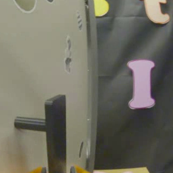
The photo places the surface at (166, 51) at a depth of 904 mm.
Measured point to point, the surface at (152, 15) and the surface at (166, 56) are 275 mm apart.
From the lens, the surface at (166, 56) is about 908 mm away.
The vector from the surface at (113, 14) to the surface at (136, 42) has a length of 213 mm.
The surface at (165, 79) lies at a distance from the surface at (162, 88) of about 59 mm.
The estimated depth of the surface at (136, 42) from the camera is 902 mm.
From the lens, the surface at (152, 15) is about 887 mm away.
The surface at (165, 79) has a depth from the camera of 921 mm.
